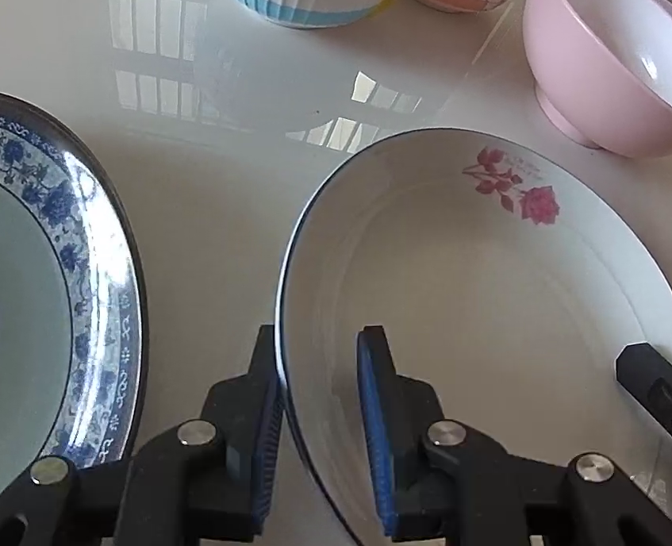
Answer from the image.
Input: Checking: how far is the rose-patterned plate near x=487, y=295 from my camera right now in inches? Digits only.
Output: 6.8
Input: From the camera's point of view, is the spot at pixel x=401, y=152 more than 10 inches away?
Output: no
Input: In this picture, how far from the camera is the spot at pixel x=520, y=28 in inches? Digits only.
Output: 12.3
Input: Camera distance of the spot at pixel x=280, y=68 in inches? Digits only.
Output: 9.1
Input: Quick one: how much further out is the spot at pixel x=458, y=50 than the spot at pixel x=283, y=360 in inches? Digits only.
Output: 6.8
Input: From the camera, how far is the spot at pixel x=270, y=351 in inches? Digits only.
Output: 4.3
Input: What's the depth to the spot at pixel x=222, y=278 in inches? Digits only.
Output: 7.2
